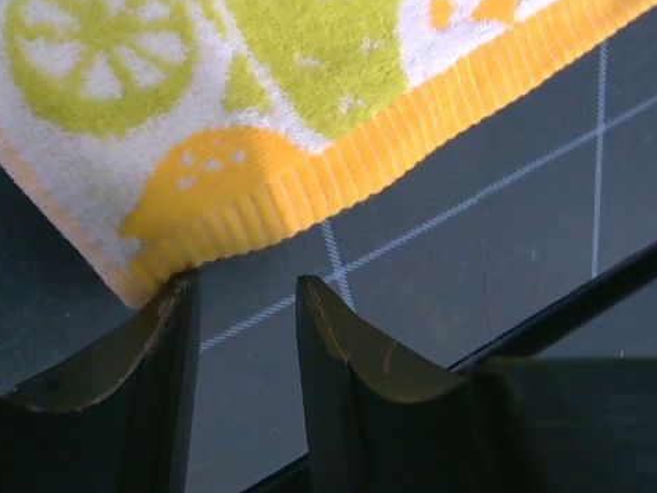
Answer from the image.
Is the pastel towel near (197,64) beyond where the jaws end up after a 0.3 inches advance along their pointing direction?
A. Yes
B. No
A
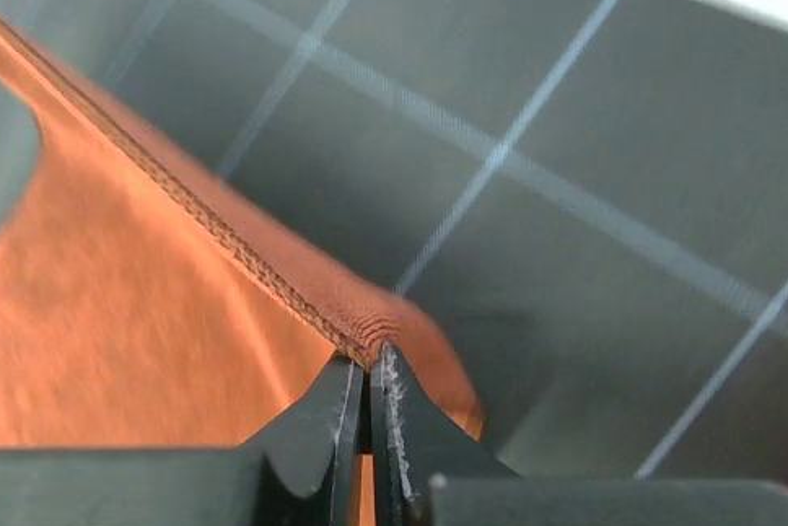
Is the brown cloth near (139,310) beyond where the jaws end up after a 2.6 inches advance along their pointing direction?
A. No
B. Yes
B
